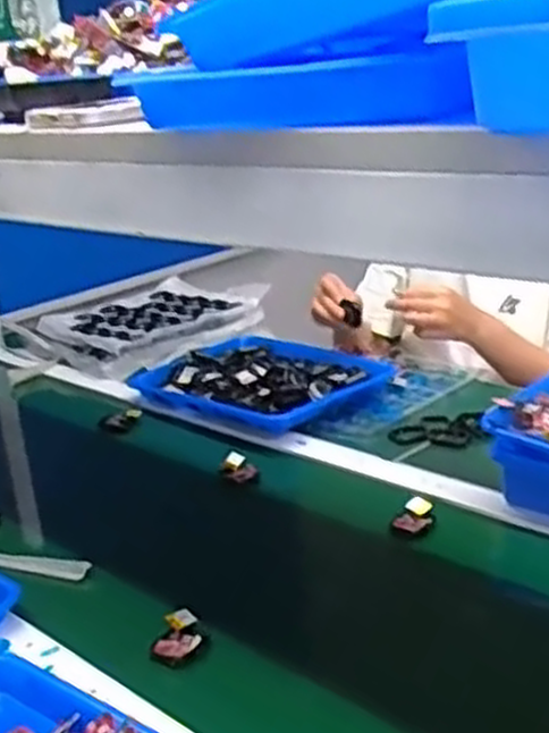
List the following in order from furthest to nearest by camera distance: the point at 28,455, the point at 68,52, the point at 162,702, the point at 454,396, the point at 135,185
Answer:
1. the point at 28,455
2. the point at 454,396
3. the point at 68,52
4. the point at 162,702
5. the point at 135,185

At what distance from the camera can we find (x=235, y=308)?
1467 millimetres

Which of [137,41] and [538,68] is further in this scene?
[137,41]

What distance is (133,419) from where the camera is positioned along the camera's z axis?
1186 millimetres

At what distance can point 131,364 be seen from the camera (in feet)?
4.489

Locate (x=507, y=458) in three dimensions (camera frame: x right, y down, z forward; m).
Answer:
(0.225, 0.090, 0.865)

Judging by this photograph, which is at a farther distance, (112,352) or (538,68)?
(112,352)

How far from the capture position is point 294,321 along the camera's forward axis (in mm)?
1899

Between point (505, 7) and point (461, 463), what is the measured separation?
77.6 centimetres

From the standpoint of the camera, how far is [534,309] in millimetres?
1277

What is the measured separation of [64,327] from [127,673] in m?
0.867

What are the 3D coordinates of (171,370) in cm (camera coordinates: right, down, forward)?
(-14.4, 0.7, 129.2)

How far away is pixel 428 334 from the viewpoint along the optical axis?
3.983 ft

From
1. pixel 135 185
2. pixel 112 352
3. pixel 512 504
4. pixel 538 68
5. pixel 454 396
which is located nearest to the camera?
pixel 538 68

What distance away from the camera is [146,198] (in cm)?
50.5

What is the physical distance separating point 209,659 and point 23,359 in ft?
3.094

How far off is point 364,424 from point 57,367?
528mm

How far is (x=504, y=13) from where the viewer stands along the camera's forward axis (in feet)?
0.934

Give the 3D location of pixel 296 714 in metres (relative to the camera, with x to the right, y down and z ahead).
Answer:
(0.016, 0.252, 0.645)

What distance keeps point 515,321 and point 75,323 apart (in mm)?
690

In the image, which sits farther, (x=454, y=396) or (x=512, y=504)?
(x=454, y=396)

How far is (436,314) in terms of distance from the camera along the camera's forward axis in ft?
3.928

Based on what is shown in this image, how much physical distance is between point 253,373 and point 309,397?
0.321ft
